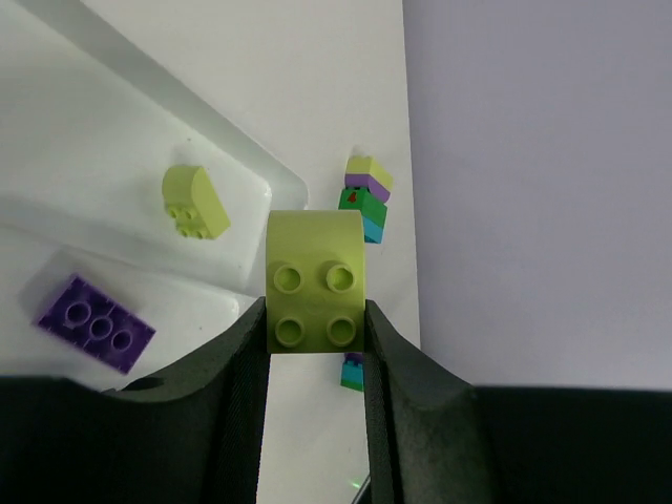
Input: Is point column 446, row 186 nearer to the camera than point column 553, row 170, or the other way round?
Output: point column 553, row 170
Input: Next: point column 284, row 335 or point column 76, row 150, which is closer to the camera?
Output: point column 284, row 335
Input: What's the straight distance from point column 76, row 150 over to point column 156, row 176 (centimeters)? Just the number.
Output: 5.3
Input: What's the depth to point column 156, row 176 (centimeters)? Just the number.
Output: 27.7
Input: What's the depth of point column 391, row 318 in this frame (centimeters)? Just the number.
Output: 64.7
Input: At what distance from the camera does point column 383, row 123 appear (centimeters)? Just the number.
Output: 55.9
